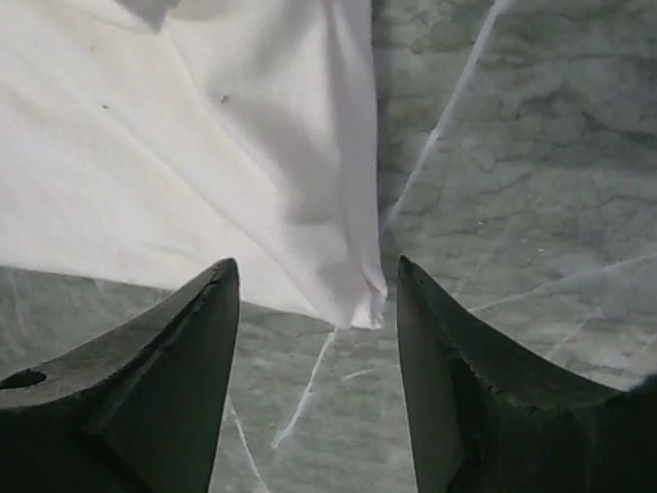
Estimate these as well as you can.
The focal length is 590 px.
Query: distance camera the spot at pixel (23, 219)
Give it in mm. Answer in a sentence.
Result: The camera is 228 mm from the spot at pixel (23, 219).
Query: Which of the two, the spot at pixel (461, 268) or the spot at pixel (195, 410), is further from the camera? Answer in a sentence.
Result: It's the spot at pixel (461, 268).
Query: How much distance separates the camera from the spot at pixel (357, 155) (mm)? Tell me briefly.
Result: 163 mm.
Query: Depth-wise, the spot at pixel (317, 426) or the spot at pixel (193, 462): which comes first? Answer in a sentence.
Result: The spot at pixel (193, 462) is nearer.
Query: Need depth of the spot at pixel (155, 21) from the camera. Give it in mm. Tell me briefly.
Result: Roughly 114 mm.
